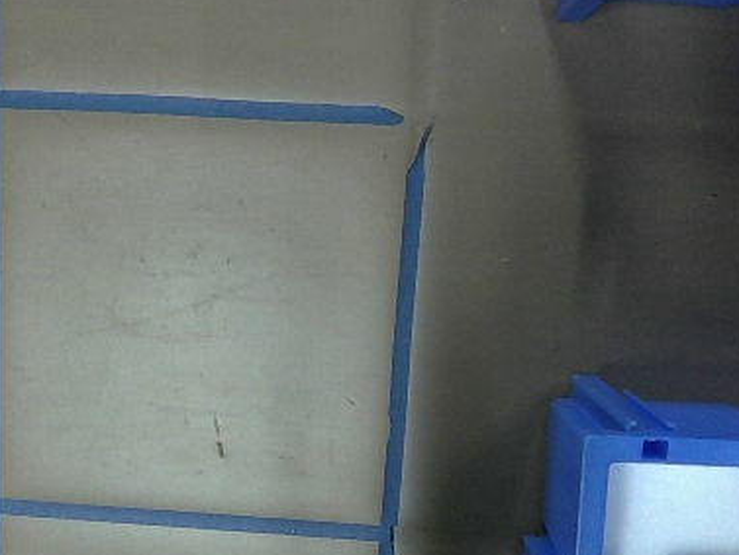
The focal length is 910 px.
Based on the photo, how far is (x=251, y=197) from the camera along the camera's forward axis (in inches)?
20.12

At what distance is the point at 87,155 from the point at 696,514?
0.39 meters

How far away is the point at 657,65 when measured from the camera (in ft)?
1.65

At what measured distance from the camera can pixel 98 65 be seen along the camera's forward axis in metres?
0.51

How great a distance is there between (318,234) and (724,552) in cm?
28.1

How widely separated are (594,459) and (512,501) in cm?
15.5

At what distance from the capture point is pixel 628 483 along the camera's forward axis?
489 mm

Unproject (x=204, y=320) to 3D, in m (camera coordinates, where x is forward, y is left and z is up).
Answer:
(0.517, 0.095, -0.025)

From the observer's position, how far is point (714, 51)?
1.643 feet

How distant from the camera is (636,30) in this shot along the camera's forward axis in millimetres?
501

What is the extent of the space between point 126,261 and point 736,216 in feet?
1.11

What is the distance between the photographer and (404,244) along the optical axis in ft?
1.68

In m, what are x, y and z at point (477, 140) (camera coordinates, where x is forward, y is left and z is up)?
(0.506, -0.058, 0.074)

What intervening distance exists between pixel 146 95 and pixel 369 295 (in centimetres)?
16.7

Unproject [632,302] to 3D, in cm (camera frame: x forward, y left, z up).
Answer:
(51.2, -14.5, -1.5)

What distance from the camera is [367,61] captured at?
0.50m

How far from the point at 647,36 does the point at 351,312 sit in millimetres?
215

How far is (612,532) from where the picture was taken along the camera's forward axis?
49.2 cm
